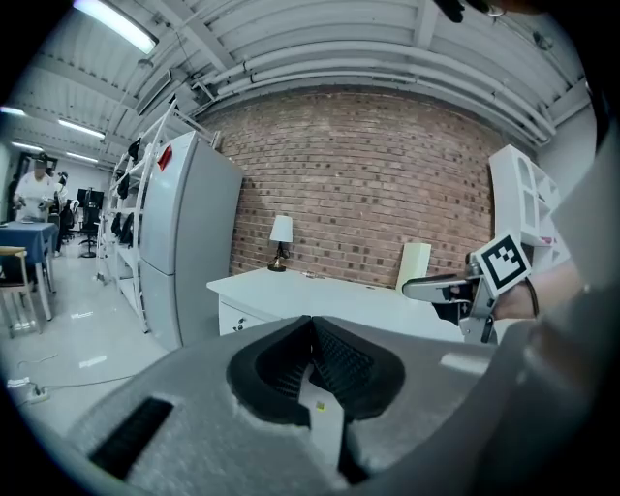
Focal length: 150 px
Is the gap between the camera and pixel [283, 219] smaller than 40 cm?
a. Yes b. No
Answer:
b.
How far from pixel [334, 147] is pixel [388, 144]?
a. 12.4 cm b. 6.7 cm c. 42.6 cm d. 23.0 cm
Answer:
c.
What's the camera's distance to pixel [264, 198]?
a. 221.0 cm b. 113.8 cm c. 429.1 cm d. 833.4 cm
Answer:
b.
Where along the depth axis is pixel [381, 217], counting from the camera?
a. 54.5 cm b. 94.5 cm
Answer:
b.
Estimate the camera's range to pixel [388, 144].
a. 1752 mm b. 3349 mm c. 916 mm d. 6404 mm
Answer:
c.
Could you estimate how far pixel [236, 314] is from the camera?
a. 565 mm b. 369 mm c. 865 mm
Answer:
a.
